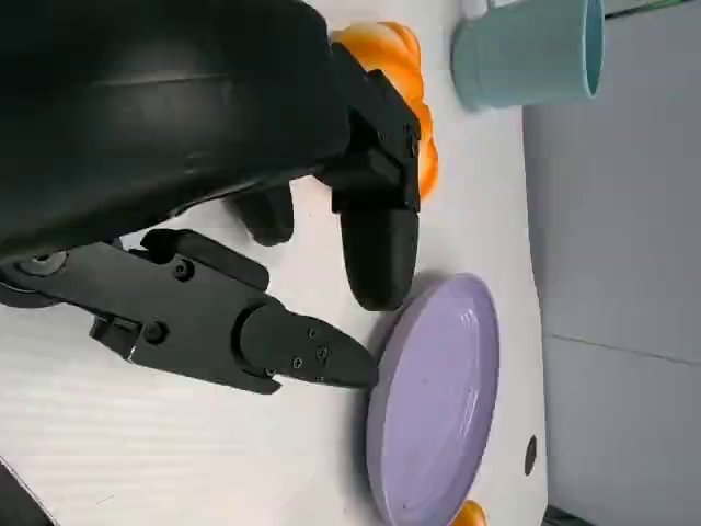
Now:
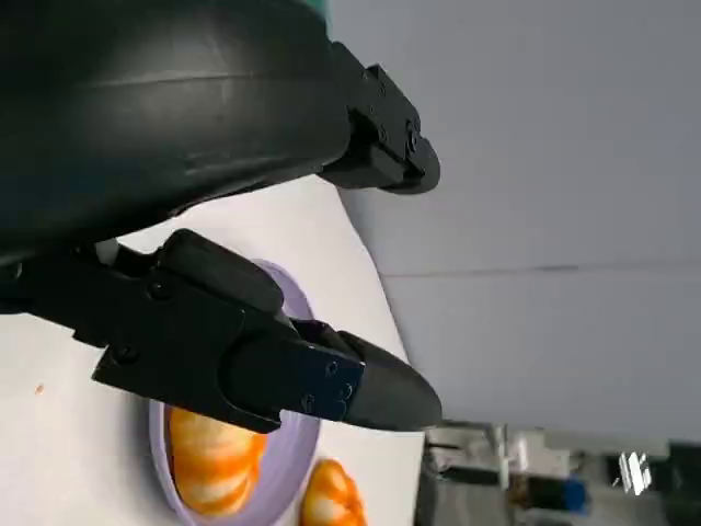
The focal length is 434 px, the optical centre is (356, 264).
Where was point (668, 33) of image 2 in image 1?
out of view
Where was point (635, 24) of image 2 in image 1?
out of view
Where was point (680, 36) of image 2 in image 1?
out of view
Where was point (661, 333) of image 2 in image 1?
out of view
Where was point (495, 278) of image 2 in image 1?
[682, 373]
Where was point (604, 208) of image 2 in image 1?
out of view
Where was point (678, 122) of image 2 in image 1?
out of view
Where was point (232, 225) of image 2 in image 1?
[459, 236]
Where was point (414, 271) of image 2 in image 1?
[585, 337]
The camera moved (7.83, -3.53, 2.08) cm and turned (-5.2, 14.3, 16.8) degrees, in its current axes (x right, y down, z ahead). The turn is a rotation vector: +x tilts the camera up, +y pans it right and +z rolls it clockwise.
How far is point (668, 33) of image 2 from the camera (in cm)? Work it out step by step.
In image 1: out of view, so can't triangulate
Estimated depth ≈ 35.2 cm
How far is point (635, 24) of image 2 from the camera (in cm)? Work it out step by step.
In image 1: out of view, so can't triangulate
Estimated depth ≈ 35.5 cm
